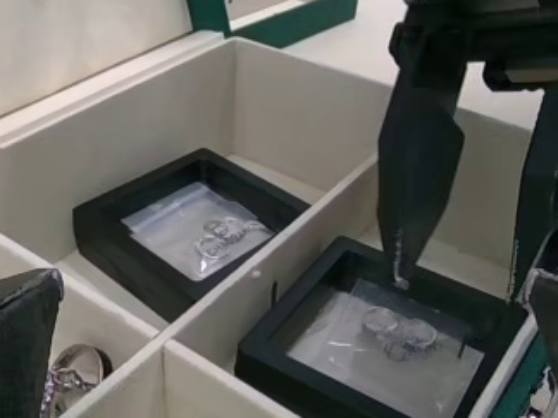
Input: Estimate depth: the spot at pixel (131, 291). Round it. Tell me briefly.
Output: Roughly 24 cm from the viewpoint.
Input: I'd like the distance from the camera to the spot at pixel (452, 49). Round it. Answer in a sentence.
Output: It's roughly 19 cm from the lens.
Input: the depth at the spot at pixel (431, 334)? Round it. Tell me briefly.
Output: Around 22 cm.
